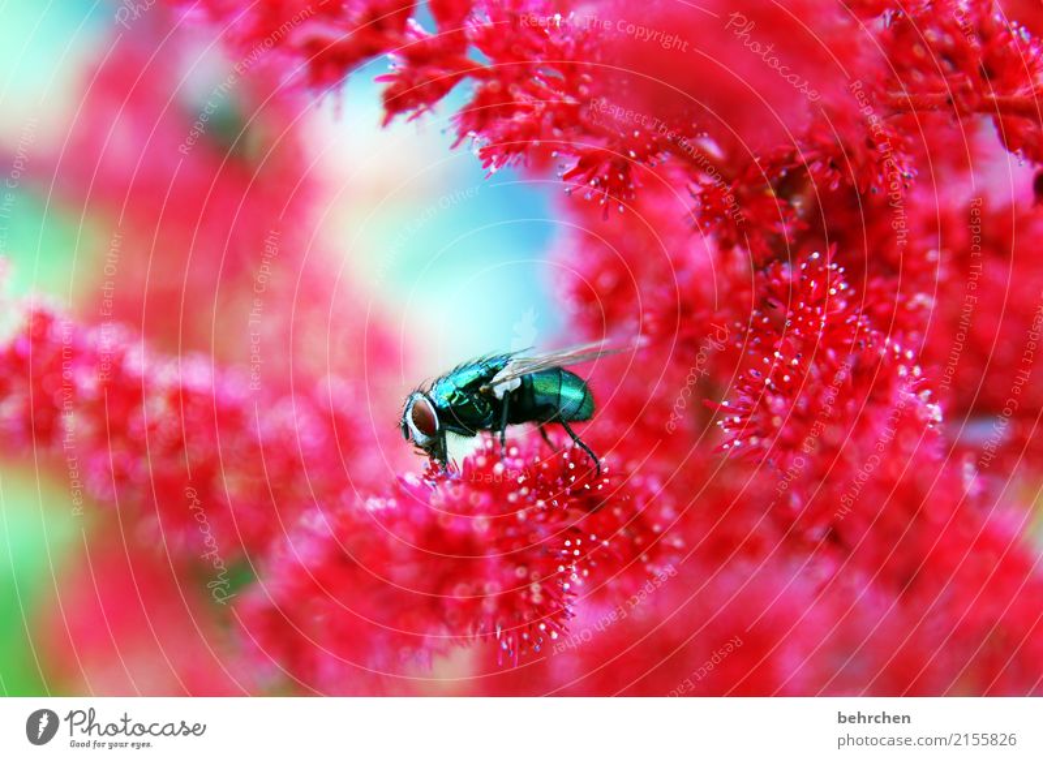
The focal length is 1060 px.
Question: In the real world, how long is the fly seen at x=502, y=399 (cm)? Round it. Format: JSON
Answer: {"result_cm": 1}

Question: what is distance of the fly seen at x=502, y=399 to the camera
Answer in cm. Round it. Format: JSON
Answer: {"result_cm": 5}

